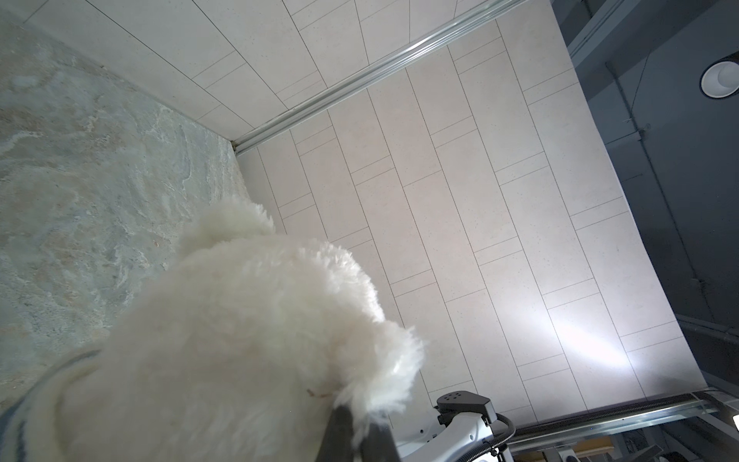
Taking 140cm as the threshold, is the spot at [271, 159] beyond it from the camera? No.
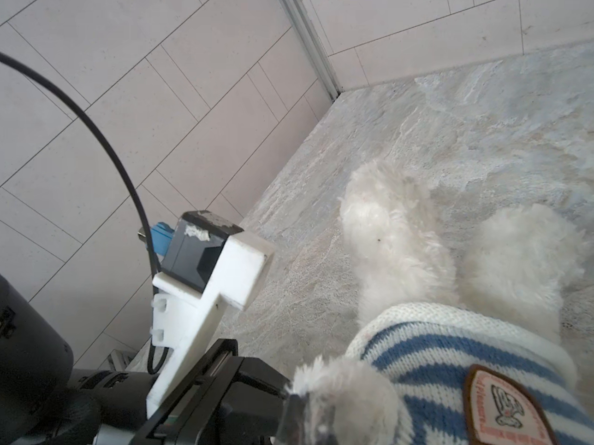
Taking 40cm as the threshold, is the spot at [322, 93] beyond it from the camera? Yes.
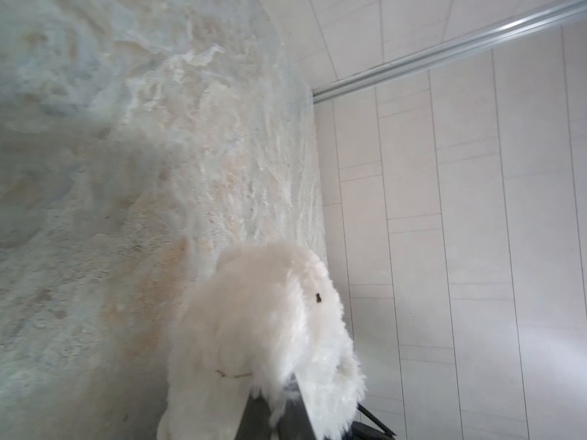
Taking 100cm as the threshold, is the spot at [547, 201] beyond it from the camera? No.
